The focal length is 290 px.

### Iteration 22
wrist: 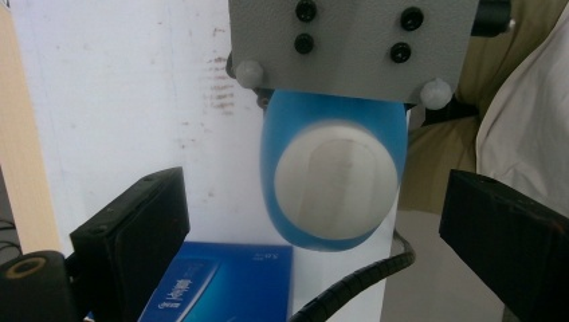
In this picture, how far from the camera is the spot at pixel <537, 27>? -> I'd estimate 38.0 cm.

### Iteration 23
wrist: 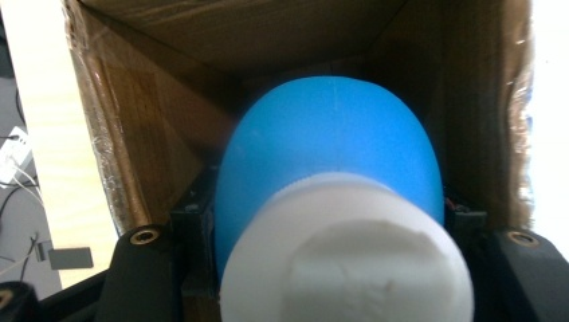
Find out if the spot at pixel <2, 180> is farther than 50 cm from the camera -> Yes.
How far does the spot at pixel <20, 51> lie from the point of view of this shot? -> I'd say 26.6 cm.
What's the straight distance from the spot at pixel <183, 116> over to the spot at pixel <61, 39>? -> About 23.6 cm apart.
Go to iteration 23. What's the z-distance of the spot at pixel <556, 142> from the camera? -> 21.1 cm.
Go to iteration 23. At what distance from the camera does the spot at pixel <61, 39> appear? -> It's 25.8 cm away.
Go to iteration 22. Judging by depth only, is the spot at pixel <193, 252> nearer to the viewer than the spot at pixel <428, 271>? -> Yes.
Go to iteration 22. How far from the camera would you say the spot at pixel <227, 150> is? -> Somewhere near 39.1 cm.
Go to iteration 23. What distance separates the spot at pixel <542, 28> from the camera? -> Looks like 20.3 cm.
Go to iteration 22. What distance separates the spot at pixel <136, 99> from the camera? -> 38.2 cm, roughly.
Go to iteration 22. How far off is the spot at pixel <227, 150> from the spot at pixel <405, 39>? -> About 32.8 cm.
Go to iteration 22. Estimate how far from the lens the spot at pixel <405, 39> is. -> Depth: 8.3 cm.
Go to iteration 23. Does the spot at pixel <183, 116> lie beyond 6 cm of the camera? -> Yes.
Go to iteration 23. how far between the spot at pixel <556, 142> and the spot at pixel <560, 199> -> It comes to 4.3 cm.
